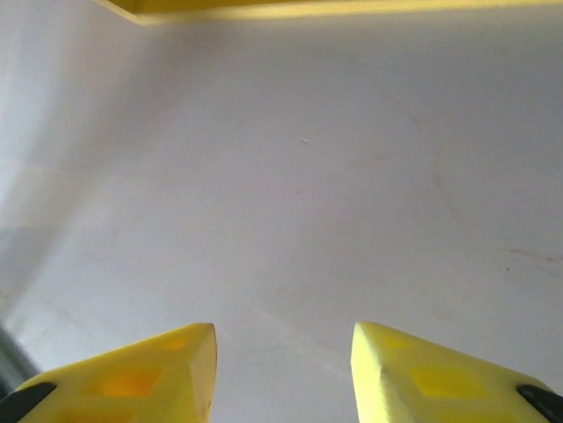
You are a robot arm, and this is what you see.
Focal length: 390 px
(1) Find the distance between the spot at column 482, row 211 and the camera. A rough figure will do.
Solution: 15 cm from the camera.
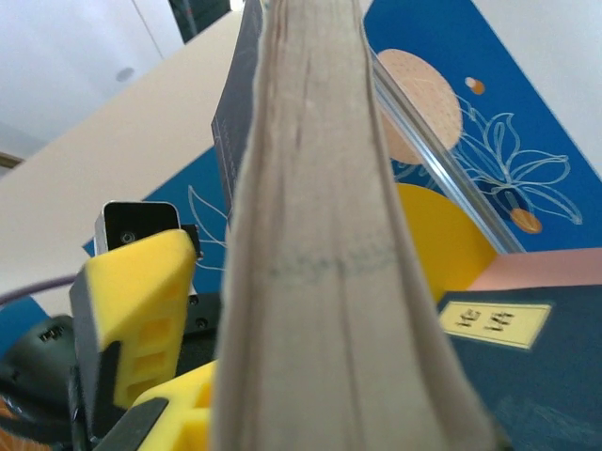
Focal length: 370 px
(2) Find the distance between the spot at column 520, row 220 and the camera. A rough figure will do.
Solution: 70 cm from the camera.
